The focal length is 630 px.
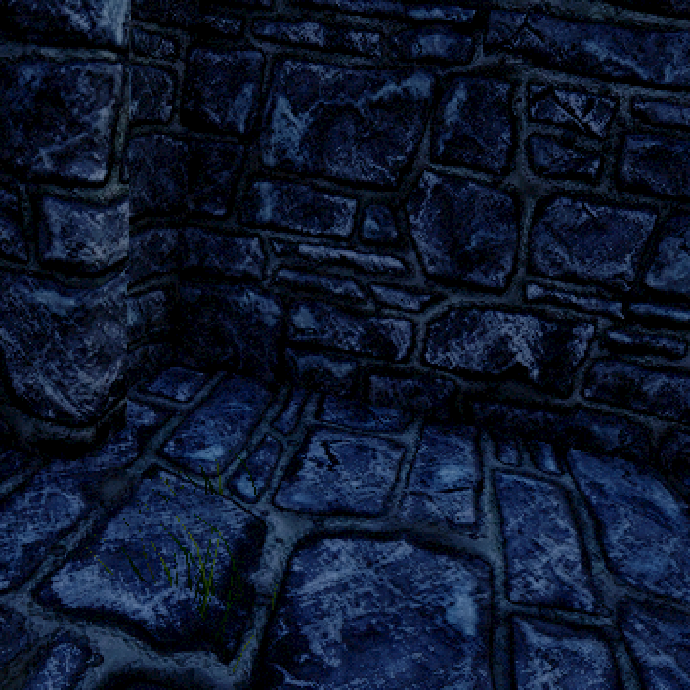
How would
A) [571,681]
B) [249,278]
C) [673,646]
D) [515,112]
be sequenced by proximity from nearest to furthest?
[571,681]
[673,646]
[515,112]
[249,278]

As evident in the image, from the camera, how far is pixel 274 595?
282 cm

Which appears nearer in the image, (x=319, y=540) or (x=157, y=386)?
(x=319, y=540)

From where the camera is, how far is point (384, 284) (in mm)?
4569

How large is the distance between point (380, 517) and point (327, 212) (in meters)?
2.13

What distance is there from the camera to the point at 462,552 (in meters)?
3.43

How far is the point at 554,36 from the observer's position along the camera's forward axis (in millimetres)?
3852

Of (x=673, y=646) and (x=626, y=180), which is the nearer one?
(x=673, y=646)

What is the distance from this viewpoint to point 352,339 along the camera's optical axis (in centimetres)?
475

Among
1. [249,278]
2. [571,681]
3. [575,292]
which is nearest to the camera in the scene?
[571,681]

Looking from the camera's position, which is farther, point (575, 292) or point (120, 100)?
point (575, 292)

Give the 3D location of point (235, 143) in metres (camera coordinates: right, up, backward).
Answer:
(-0.81, 1.48, -4.40)

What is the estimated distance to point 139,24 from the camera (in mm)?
3543

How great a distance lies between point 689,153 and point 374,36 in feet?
6.98

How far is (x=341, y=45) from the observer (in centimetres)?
407

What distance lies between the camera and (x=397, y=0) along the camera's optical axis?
3.92 meters

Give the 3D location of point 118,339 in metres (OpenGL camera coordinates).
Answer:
(-1.36, 0.05, -3.65)

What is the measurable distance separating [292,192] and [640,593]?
3.20m

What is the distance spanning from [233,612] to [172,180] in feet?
9.48

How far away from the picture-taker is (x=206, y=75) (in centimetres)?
419

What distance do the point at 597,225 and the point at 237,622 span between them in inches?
128

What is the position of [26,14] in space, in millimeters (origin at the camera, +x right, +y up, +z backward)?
(-1515, 1570, -2758)

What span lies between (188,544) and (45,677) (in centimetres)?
88
